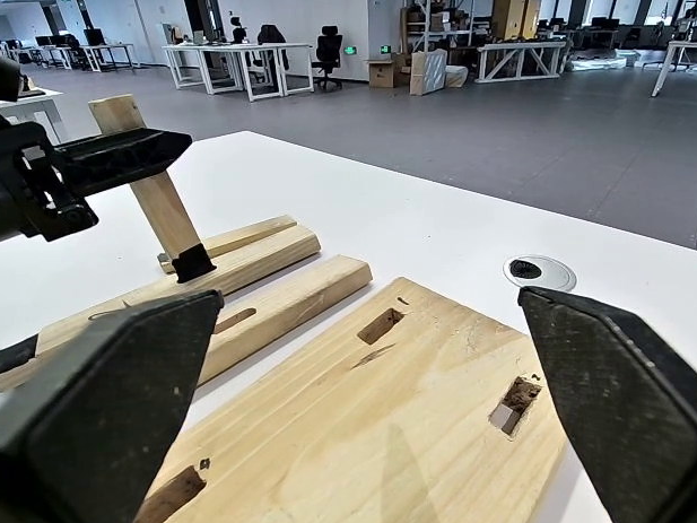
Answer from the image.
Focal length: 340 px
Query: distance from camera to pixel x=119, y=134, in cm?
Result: 22.8 centimetres
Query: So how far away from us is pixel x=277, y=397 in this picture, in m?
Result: 0.180 metres
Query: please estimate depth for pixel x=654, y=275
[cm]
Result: 28.1 centimetres
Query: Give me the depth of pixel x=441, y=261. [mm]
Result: 320 millimetres
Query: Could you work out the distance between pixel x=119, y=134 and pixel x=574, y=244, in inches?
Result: 15.1 inches
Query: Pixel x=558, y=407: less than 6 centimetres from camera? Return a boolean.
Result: false
